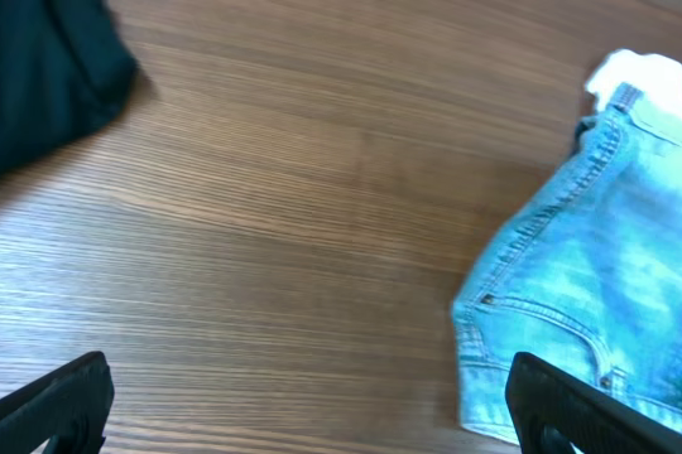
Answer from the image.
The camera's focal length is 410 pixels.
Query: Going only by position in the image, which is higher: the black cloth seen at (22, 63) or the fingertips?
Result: The black cloth seen at (22, 63).
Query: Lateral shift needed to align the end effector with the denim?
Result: 0.206 m right.
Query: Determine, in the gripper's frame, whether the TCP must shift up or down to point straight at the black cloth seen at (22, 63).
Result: Up.
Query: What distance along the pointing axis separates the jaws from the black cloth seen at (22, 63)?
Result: About 0.176 m.
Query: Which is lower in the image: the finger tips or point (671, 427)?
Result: Point (671, 427).
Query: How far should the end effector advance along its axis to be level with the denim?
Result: About 0.182 m.
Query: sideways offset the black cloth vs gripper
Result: 0.164 m left.
